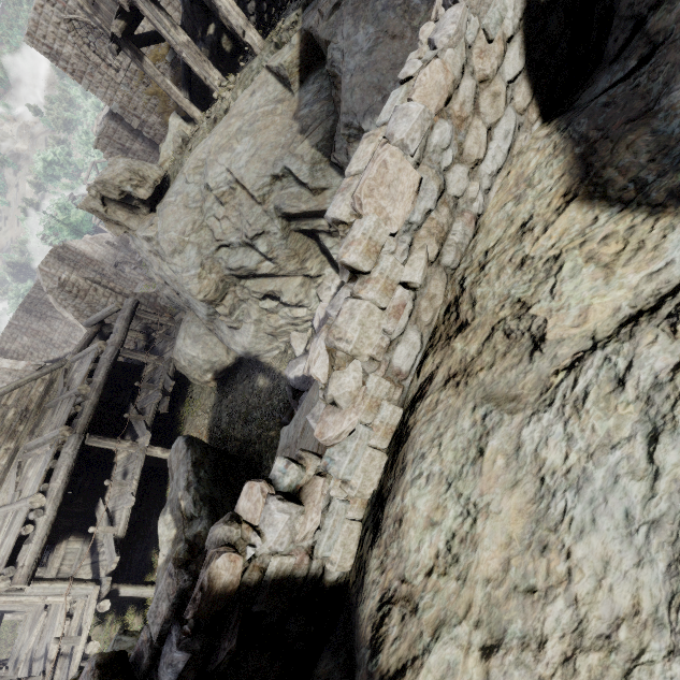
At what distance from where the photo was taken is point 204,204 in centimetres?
1022

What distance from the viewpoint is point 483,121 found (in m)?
1.66

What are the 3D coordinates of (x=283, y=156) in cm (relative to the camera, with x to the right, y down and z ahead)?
(-137, -437, 820)

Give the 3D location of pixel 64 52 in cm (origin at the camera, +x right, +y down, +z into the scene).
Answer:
(-1622, -1694, 2025)

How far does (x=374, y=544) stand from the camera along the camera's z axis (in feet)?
4.85

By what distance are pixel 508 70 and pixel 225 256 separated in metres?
9.86

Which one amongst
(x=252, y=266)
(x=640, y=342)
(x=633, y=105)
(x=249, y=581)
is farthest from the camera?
(x=252, y=266)

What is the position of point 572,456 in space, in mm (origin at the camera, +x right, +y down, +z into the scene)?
(723, 363, 1074)

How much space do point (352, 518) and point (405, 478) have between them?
41 cm

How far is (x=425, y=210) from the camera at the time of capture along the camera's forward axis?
60.1 inches

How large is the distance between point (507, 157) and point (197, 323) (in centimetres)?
1516

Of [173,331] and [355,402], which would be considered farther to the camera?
[173,331]

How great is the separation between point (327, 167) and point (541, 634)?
8.48 metres

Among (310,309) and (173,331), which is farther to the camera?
(173,331)

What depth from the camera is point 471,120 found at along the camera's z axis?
1601 millimetres

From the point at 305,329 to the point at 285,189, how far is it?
14.4 ft

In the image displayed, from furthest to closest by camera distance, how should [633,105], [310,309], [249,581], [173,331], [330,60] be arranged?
[173,331]
[310,309]
[330,60]
[633,105]
[249,581]

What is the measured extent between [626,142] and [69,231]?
79025 mm

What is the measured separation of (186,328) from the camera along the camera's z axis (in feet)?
49.6

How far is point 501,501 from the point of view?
3.78 ft

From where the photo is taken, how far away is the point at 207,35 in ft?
39.2

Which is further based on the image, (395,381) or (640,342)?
(395,381)

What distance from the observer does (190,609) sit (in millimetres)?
1177
